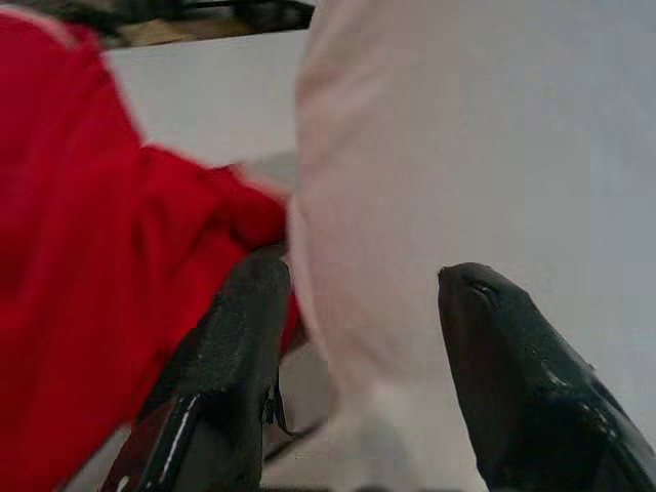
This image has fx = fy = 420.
Give the 3D distance separating pixel (487, 304) and pixel (255, 436).
4.7 centimeters
Pixel (448, 308) from pixel (210, 360), distance?
5.7 centimeters
Depth reading at pixel (252, 309)?
7.3 centimeters
